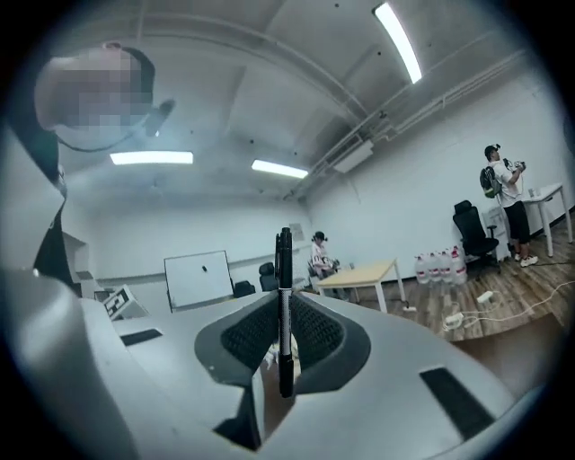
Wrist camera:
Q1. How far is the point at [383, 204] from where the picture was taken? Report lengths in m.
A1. 2.64 m.

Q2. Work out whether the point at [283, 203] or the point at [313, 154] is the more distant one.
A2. The point at [283, 203].

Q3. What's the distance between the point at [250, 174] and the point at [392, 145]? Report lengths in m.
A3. 3.36 m.

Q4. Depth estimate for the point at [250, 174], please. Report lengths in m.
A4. 3.17 m.

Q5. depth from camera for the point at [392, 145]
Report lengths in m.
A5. 2.26 m.

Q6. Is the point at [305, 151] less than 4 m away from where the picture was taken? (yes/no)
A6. Yes.

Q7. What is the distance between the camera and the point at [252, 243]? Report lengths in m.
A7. 3.23 m.

